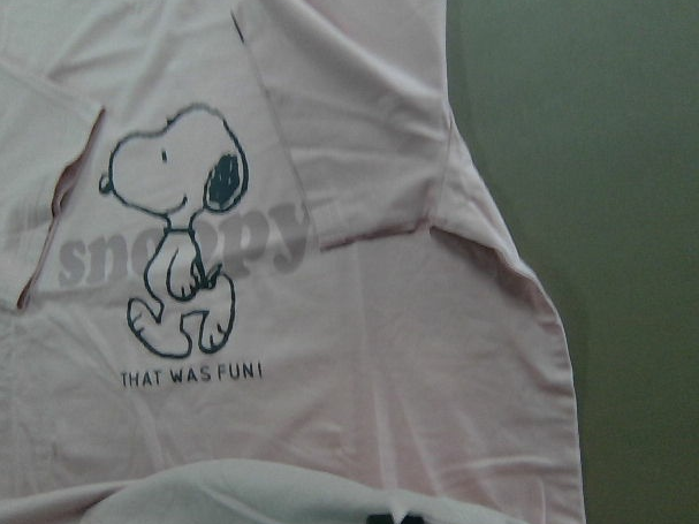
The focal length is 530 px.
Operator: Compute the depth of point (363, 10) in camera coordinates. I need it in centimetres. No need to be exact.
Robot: 34
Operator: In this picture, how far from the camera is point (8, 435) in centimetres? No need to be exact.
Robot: 40
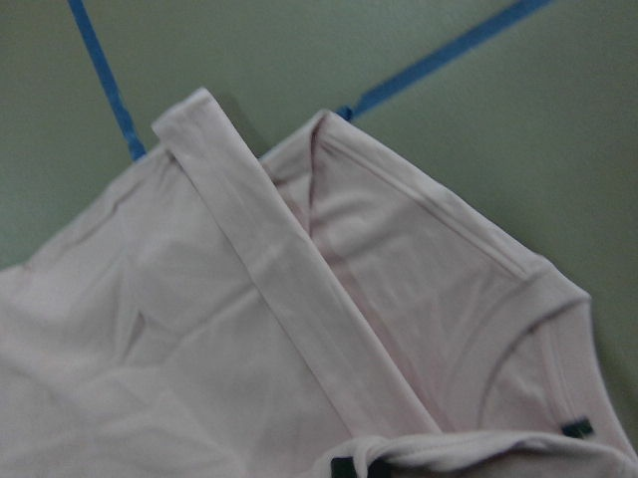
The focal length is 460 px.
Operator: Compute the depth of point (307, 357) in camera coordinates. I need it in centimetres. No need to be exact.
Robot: 24
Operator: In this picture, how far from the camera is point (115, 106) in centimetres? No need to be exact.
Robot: 30
